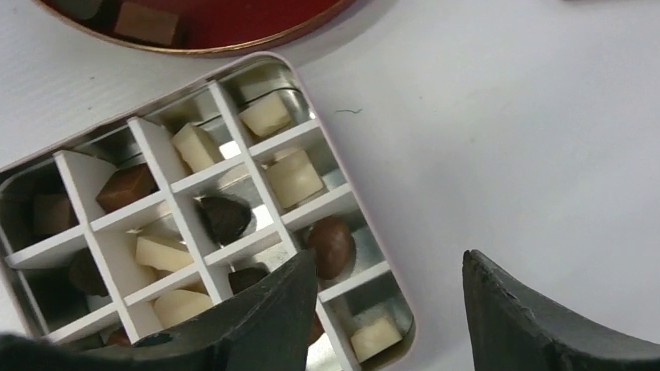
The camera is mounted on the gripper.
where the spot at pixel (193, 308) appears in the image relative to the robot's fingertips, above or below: below
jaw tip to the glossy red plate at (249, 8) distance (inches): 8.9
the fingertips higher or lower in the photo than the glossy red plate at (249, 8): lower
